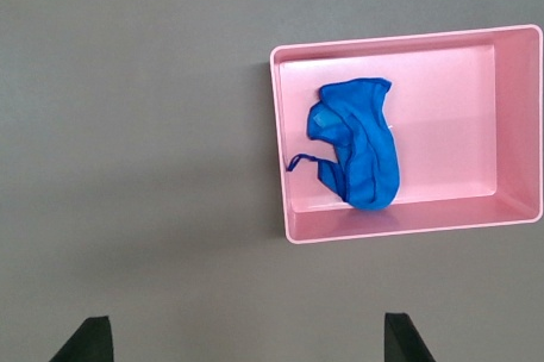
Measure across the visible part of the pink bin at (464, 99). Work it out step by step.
True size: about 33.9 cm
Edge pixels: (278, 145), (541, 123)
Size in pixels = sqrt((541 - 278)^2 + (145 - 123)^2) = 264 px
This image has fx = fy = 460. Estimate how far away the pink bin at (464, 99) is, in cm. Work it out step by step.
Depth = focal length * true size / size in pixels = 460 * 33.9 / 264 = 59.1 cm
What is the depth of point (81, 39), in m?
0.629
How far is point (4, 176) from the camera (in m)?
0.659
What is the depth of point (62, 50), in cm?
63.1
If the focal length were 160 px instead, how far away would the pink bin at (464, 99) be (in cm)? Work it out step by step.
Depth = focal length * true size / size in pixels = 160 * 33.9 / 264 = 20.5 cm
